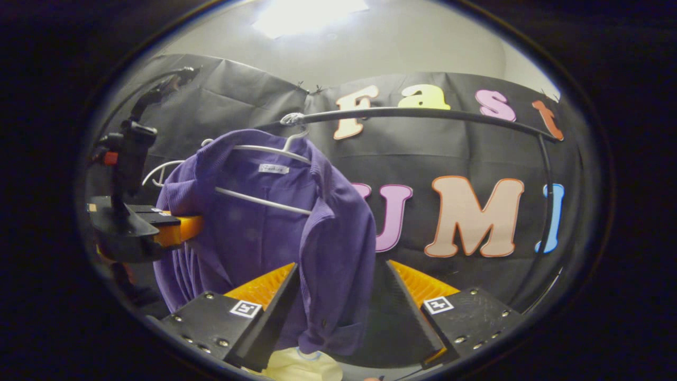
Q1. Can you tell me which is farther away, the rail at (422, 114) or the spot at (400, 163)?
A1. spot at (400, 163)

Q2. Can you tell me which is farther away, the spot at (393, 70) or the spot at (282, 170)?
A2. spot at (393, 70)

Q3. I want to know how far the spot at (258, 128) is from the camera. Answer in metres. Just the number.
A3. 0.32

